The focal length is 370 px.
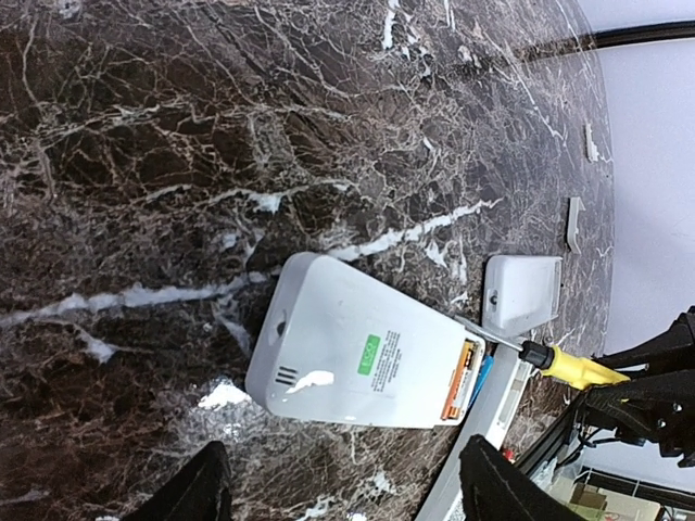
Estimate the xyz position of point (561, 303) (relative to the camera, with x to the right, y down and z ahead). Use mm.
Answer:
(237, 44, 345)

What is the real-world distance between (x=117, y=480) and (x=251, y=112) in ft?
0.423

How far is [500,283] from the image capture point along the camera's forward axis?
207 mm

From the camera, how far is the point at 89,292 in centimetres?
8.7

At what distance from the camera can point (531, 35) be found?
0.283 meters

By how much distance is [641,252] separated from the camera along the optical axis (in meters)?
0.583

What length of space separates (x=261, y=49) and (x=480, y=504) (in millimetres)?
149

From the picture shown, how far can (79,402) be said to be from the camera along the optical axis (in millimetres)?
84

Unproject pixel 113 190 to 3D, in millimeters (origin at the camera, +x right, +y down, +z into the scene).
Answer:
(-63, -20, 90)

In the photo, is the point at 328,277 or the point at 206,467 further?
the point at 328,277

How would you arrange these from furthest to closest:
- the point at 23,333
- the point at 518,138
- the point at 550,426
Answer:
the point at 550,426 > the point at 518,138 > the point at 23,333

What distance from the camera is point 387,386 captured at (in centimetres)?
14.1

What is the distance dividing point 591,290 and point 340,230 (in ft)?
1.568

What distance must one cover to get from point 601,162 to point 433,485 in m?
0.550

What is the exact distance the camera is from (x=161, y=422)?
0.331 feet

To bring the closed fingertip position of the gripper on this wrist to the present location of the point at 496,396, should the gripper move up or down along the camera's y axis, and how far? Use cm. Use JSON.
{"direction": "down", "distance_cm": 3.2}

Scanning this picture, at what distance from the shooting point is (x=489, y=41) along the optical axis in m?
0.222

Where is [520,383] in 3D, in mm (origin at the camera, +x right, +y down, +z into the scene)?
(130, 86, 234)

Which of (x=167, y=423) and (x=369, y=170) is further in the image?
(x=369, y=170)

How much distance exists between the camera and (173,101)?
3.85 inches

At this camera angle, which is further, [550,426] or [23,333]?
[550,426]

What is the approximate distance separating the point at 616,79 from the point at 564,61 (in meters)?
0.439

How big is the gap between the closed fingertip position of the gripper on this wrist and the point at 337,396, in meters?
0.033

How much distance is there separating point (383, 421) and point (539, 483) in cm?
39.9

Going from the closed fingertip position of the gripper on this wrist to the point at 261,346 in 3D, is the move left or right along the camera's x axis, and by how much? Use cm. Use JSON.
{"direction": "left", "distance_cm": 2.7}

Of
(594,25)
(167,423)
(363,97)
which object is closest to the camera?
(167,423)

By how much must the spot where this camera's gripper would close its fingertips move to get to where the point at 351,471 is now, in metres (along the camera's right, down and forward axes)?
(0.004, 0.044, 0.064)
